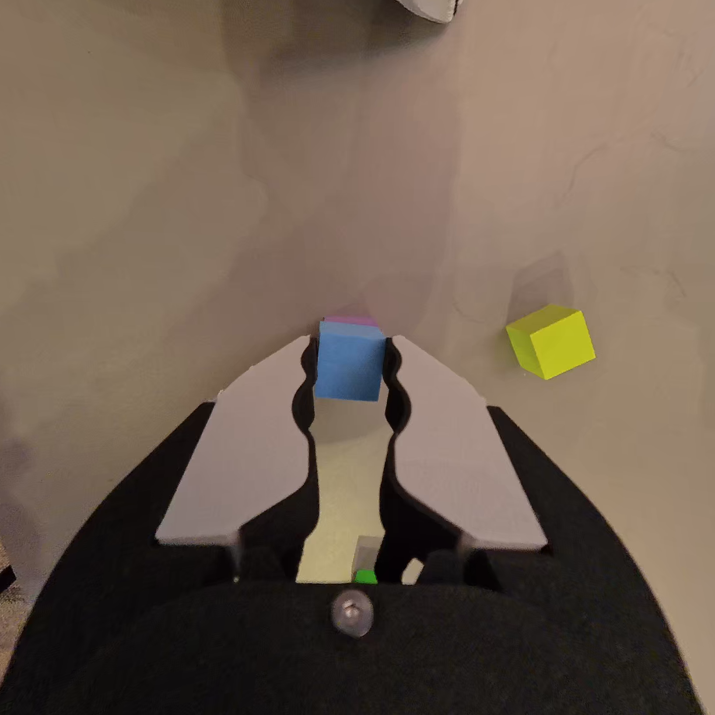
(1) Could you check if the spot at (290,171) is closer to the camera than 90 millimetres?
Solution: No.
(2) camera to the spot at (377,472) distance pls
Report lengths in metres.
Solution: Roughly 0.207 metres.
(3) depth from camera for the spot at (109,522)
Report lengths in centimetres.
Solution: Roughly 6.2 centimetres.
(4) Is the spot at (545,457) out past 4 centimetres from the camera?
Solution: Yes.
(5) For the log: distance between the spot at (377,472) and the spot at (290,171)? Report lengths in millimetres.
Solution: Roughly 166 millimetres.
